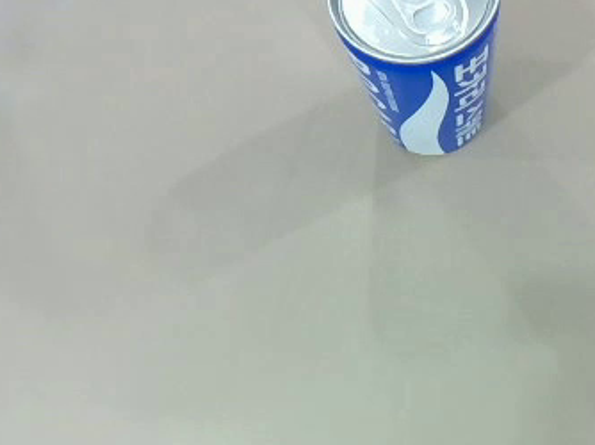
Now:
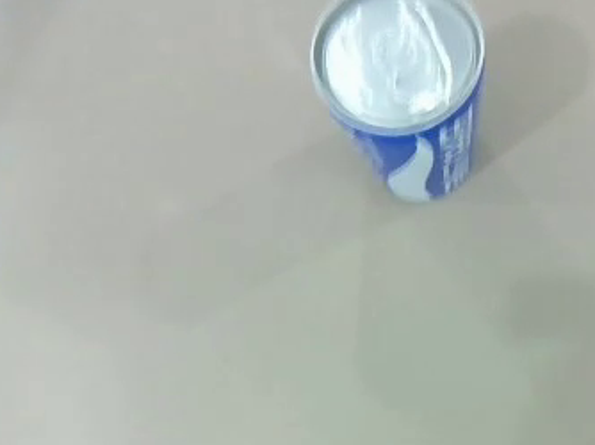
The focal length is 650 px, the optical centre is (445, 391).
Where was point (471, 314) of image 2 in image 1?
[483, 269]
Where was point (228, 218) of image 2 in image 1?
[238, 175]
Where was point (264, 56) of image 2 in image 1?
[275, 16]
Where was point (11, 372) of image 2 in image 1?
[16, 337]
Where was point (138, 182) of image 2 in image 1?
[147, 142]
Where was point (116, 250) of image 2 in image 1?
[124, 210]
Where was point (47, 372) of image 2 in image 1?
[52, 336]
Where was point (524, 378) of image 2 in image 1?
[538, 335]
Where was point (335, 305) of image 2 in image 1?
[346, 261]
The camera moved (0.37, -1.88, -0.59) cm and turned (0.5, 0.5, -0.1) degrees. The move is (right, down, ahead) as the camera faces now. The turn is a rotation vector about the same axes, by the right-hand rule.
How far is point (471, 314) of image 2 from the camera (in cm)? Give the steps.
Same point in image 1: (483, 269)
Lens distortion: small
Corrected for the turn = (483, 269) rotated by (-0.5, -0.5, 0.1) degrees = (477, 275)
Parallax in y = 275 - 314 = -39 px
Pixels from centre = 275 - 391 = -116 px
Depth = (focal length * move down - pixels from centre * move ahead) / parallax = (650 * (-1.88) - (-116) * (-0.59)) / (-39) = (-1222 - 68.44) / (-39) = -1290.44 / (-39) = 33.1 cm
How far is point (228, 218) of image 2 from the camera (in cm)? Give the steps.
Same point in image 1: (238, 175)
Lens distortion: too large to triangulate
Depth by eye: about 32.1 cm
